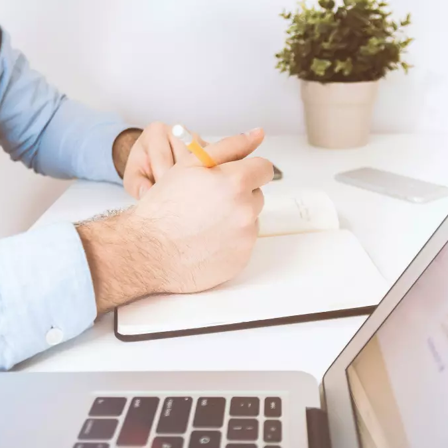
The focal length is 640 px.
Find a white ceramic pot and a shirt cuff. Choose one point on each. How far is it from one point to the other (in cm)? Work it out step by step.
White ceramic pot: pixel (338, 112), depth ≈ 79.6 cm
Shirt cuff: pixel (41, 288), depth ≈ 41.4 cm
Difference across the image ≈ 30.7 cm
Depth difference = 79.6 - 41.4 = 38.2 cm
Distance = sqrt(difference across the image^2 + depth difference^2) = sqrt(30.7^2 + 38.2^2) = 49.0 cm
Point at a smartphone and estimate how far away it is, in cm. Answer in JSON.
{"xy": [393, 185], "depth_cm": 66.2}
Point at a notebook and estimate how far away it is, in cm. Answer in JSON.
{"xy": [272, 279], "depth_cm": 47.6}
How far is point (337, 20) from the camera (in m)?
0.760
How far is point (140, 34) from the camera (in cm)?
90.6
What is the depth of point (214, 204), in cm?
46.4
